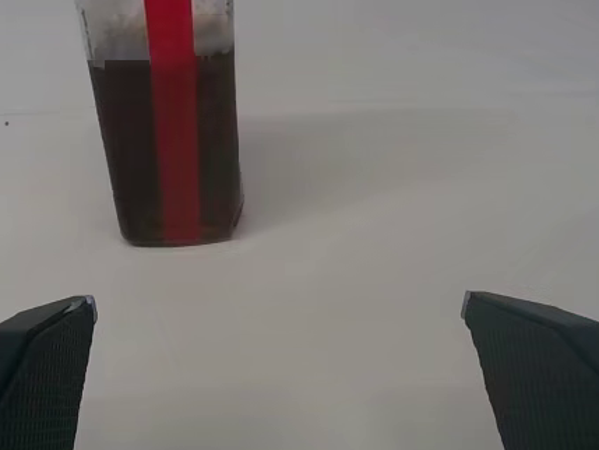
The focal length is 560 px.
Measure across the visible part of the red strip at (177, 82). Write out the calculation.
Real size ≈ 1.3 cm
Edge pixels: (152, 85), (195, 81)
Size in pixels = sqrt((195 - 152)^2 + (85 - 81)^2) = 43 px
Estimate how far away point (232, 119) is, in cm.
17.2
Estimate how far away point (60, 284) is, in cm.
17.0
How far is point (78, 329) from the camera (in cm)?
9.3
